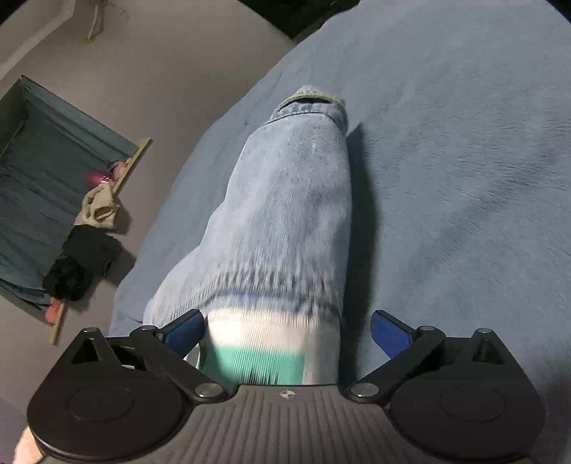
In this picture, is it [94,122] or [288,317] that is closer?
[288,317]

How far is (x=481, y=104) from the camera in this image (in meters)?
0.144

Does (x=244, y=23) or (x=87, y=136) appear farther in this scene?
(x=87, y=136)

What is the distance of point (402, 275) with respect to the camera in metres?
0.155

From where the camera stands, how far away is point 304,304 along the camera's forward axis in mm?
128

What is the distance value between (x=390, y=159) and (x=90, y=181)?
2.908 m

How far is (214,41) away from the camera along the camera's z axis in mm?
1505

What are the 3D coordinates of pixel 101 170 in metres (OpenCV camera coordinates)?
(-1.927, -0.804, 2.116)

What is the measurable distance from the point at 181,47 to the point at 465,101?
231.7 centimetres

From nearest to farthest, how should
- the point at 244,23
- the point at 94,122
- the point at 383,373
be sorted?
the point at 383,373 → the point at 244,23 → the point at 94,122

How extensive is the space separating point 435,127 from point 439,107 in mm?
24

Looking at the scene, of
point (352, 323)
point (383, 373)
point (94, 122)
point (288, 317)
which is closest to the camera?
point (383, 373)

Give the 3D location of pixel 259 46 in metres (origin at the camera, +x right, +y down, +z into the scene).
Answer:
(-0.232, -1.457, 1.501)

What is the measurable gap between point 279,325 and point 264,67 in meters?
2.105

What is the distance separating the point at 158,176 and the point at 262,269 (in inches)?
94.19

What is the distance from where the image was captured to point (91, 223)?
6.246 ft

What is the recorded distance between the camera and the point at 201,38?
1.482m

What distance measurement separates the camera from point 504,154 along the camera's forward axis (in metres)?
0.123

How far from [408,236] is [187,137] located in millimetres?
2449

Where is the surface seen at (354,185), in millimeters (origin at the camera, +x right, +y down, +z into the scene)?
(54, -56, 223)

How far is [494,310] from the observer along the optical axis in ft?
0.346

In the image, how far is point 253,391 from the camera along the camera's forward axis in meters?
0.060

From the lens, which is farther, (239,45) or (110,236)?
(110,236)
